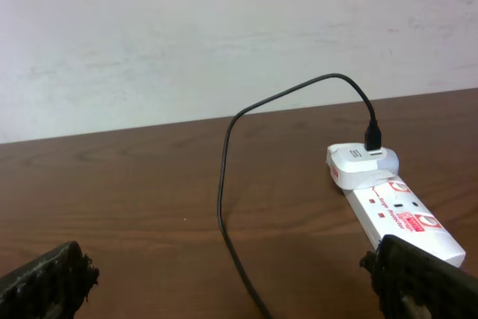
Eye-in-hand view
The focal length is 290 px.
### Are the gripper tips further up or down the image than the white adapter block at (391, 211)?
Down

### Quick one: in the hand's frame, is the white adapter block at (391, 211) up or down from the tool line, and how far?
100 mm down

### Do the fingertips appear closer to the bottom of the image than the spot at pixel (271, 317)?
No

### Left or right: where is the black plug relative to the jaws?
Right

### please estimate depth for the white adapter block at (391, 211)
297 mm

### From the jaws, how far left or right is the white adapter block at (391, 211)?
170 mm to the right

